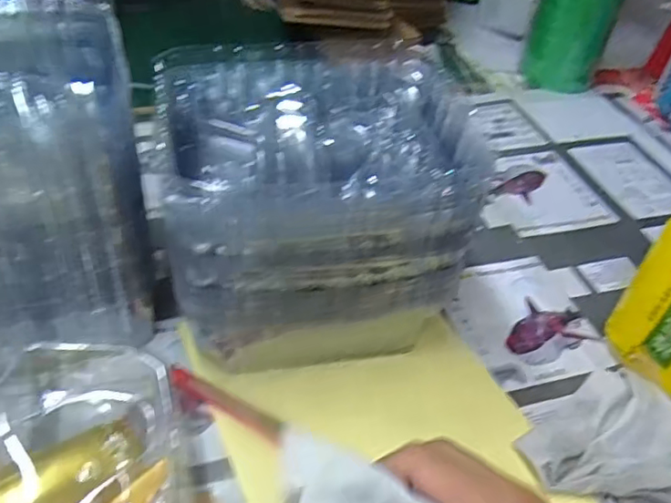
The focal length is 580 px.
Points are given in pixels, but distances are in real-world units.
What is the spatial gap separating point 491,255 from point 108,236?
359mm

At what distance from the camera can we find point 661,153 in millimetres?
723

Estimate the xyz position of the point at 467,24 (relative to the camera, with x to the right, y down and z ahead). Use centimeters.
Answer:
(22.4, -38.8, 99.3)

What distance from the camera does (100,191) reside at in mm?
337

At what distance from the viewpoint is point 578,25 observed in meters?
0.774

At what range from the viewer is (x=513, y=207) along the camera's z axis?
61.5cm

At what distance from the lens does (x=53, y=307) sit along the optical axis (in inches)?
14.74

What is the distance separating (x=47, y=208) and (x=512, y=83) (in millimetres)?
702

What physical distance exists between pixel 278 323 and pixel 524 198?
0.352m

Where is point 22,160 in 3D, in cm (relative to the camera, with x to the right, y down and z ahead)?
(-16.7, -4.8, 30.4)

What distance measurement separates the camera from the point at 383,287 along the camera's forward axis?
0.389 m

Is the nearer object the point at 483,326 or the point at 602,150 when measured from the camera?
the point at 483,326

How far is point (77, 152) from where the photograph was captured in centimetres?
31.5

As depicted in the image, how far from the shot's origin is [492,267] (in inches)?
21.76

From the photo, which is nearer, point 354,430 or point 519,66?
point 354,430

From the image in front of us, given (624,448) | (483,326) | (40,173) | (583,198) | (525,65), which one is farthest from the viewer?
(525,65)

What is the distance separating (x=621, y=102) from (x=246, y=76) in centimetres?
61.2

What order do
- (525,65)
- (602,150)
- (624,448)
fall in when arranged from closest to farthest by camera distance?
1. (624,448)
2. (602,150)
3. (525,65)

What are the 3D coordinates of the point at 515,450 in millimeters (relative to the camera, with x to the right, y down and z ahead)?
(126, 140, 410)

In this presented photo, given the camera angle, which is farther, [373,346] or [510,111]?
[510,111]

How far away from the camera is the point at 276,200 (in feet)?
1.199

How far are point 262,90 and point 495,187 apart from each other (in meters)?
0.318

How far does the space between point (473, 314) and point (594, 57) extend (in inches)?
19.75
